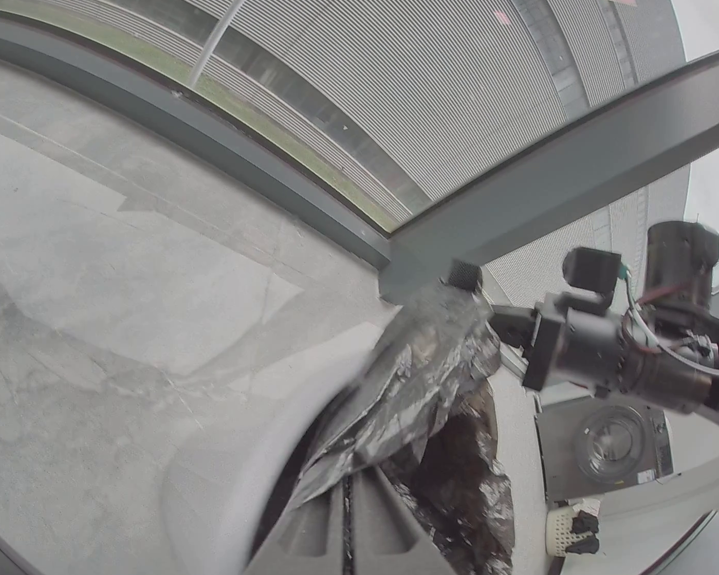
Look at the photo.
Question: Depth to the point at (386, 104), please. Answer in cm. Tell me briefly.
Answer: Relative to the camera, the point at (386, 104) sits at a depth of 43.0 centimeters.

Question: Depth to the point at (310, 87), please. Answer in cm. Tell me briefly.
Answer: Relative to the camera, the point at (310, 87) sits at a depth of 39.8 centimeters.

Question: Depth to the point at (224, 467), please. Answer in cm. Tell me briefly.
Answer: Relative to the camera, the point at (224, 467) sits at a depth of 23.5 centimeters.

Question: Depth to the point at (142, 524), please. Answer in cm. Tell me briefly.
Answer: Relative to the camera, the point at (142, 524) sits at a depth of 14.4 centimeters.

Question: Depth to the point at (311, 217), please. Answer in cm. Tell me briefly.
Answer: Relative to the camera, the point at (311, 217) sits at a depth of 51.9 centimeters.

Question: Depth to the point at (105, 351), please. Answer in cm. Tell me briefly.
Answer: Relative to the camera, the point at (105, 351) sits at a depth of 19.7 centimeters.

